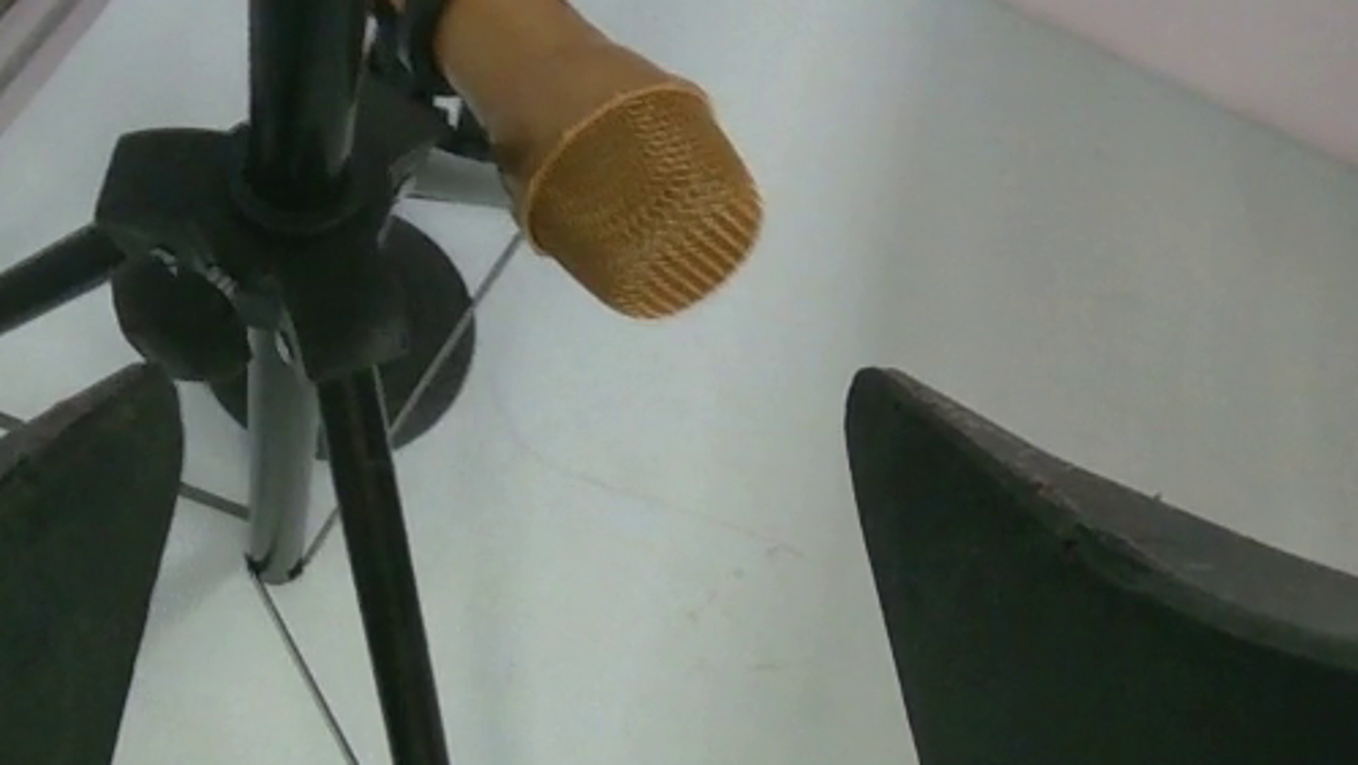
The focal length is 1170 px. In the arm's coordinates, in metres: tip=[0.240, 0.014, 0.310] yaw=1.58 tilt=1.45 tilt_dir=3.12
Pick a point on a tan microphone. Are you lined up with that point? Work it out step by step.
Tan microphone: at (635, 194)
Going straight down, the gripper lands at: (370, 638)
Gap right in the picture ≈ 0.041 m
Gap up in the picture ≈ 0.078 m
Picture right, in the arm's axes = (cos(yaw), sin(yaw)) = (cos(1.58), sin(1.58)) = (-0.009, 1.000)
Picture up, in the arm's axes = (-sin(yaw), cos(yaw)) = (-1.000, -0.009)
Move = gap right · picture right + gap up · picture up = 0.041 · (-0.009, 1.000) + 0.078 · (-1.000, -0.009) = (-0.078, 0.040) m
Goal = tip + move = (0.240, 0.014) + (-0.078, 0.040) = (0.162, 0.054) m
Length of the move = √((-0.078)² + 0.040²) = 0.088 m
Lined up (within 0.02 m)? 0.088 ≥ 0.02, so no
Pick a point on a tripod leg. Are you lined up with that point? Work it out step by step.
Tripod leg: at (66, 270)
Going straight down, the gripper lands at: (370, 638)
Gap right in the picture ≈ -0.073 m
Gap up in the picture ≈ 0.069 m
Picture right, in the arm's axes = (cos(yaw), sin(yaw)) = (cos(1.58), sin(1.58)) = (-0.009, 1.000)
Picture up, in the arm's axes = (-sin(yaw), cos(yaw)) = (-1.000, -0.009)
Move = gap right · picture right + gap up · picture up = -0.073 · (-0.009, 1.000) + 0.069 · (-1.000, -0.009) = (-0.068, -0.074) m
Goal = tip + move = (0.240, 0.014) + (-0.068, -0.074) = (0.172, -0.060) m
Length of the move = √((-0.068)² + (-0.074)²) = 0.100 m
Lined up (within 0.02 m)? 0.100 ≥ 0.02, so no
